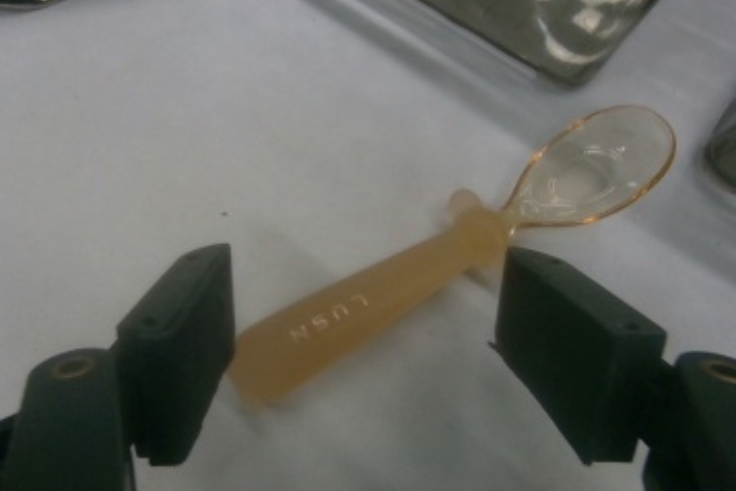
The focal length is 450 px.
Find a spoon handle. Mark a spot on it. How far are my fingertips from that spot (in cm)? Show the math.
Where the fingertips would meet: at (360, 270), depth ≈ 11.2 cm
Spoon handle: at (287, 347), depth ≈ 10.3 cm
Ahead = object depth − fingertip depth = 10.3 − 11.2 = -0.9 cm
Right of the fingertips ≈ -1.7 cm
Down from the fingertips ≈ 1.7 cm
Total distance = √(ahead² + right² + down²) = √((-0.9)² + (-1.7)² + 1.7²) = 2.6 cm
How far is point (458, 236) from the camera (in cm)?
11.5
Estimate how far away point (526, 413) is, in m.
0.113
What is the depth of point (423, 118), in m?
0.140
